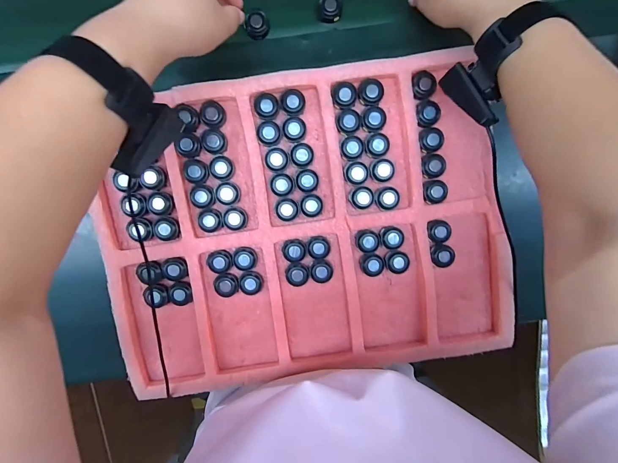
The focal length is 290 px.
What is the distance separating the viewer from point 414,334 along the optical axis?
386 millimetres

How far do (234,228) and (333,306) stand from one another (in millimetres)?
161

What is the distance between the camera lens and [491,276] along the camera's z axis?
38.0cm

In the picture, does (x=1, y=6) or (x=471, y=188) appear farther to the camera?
(x=1, y=6)

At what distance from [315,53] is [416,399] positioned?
38.7 cm

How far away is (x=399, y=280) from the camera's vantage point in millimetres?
378

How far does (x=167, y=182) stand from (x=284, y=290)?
0.646ft

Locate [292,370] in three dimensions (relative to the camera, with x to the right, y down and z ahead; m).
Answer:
(-0.022, 0.179, 0.377)

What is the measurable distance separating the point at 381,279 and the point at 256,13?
36.2 centimetres

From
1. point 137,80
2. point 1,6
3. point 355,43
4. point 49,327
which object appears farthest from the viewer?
point 1,6

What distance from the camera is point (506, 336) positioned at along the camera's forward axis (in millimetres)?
380

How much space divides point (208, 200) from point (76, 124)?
0.577 feet

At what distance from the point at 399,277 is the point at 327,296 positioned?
9.6cm

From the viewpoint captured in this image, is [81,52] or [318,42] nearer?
[81,52]

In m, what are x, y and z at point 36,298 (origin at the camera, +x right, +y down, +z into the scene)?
(-0.165, 0.040, 0.177)

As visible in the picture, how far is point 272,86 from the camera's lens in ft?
1.108

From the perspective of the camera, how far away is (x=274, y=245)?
0.368m

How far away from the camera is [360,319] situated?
37.5 cm

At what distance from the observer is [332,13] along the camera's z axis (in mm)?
356

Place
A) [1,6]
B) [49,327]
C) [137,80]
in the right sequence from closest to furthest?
1. [49,327]
2. [137,80]
3. [1,6]

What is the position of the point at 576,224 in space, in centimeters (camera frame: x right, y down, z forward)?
(20.3, -0.5, 22.1)

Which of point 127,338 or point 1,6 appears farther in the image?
point 1,6

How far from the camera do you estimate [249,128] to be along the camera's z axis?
1.135 feet
